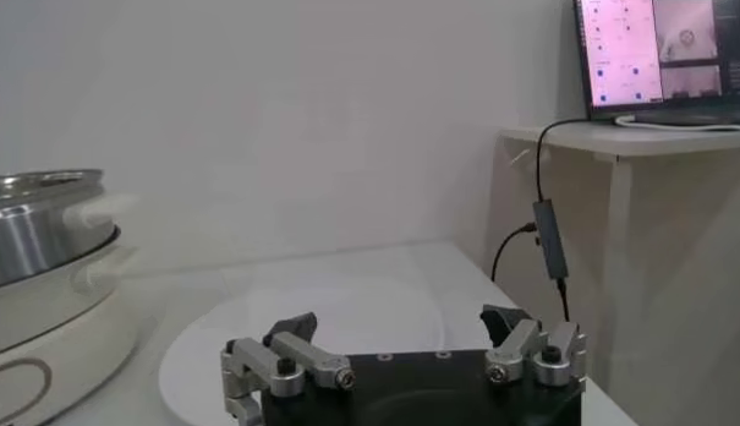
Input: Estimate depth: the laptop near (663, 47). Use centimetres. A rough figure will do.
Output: about 71 cm
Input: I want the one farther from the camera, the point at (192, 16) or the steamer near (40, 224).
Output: the point at (192, 16)
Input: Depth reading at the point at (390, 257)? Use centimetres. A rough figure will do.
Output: about 74 cm
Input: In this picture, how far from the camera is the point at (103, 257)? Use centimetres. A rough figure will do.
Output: about 43 cm
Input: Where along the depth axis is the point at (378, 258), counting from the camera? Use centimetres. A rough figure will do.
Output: about 74 cm
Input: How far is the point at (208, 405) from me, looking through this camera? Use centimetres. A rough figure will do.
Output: about 38 cm
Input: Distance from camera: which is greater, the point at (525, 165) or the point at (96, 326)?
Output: the point at (525, 165)
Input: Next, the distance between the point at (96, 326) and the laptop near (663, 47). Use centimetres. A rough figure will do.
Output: about 96 cm
